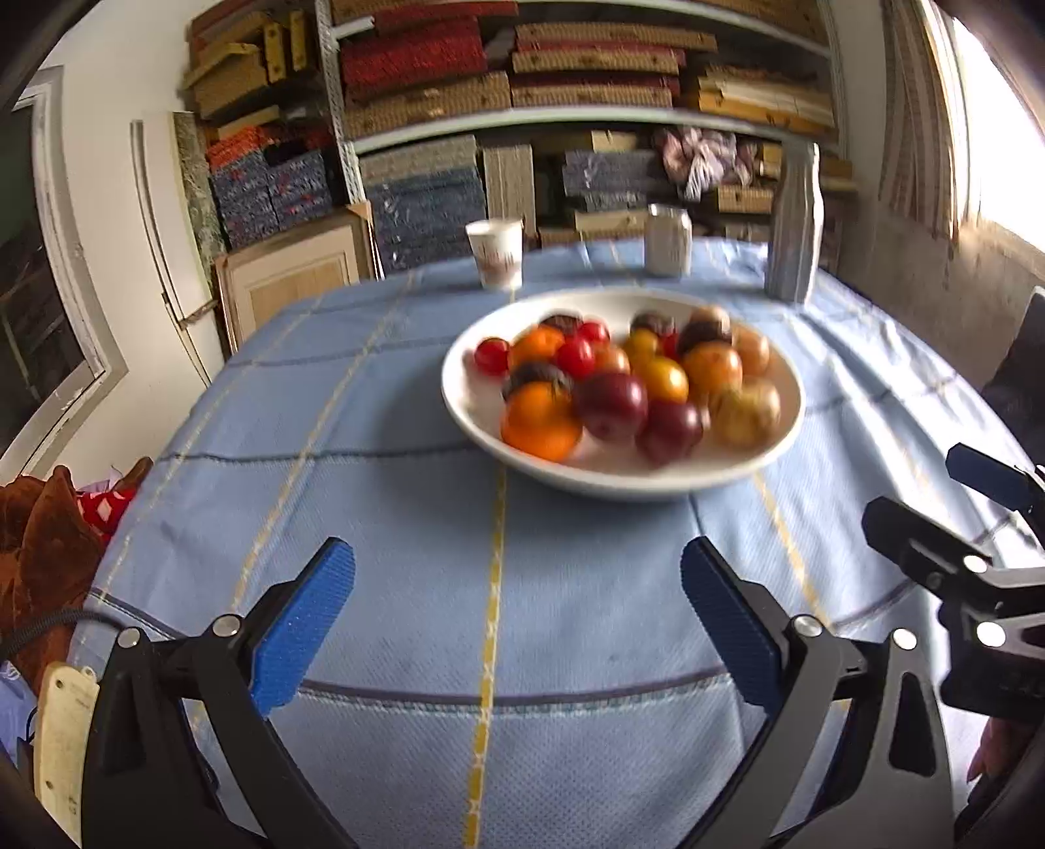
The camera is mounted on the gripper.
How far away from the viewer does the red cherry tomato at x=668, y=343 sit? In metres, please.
0.274
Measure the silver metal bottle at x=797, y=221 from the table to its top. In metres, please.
0.195
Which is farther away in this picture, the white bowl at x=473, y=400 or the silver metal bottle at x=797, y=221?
silver metal bottle
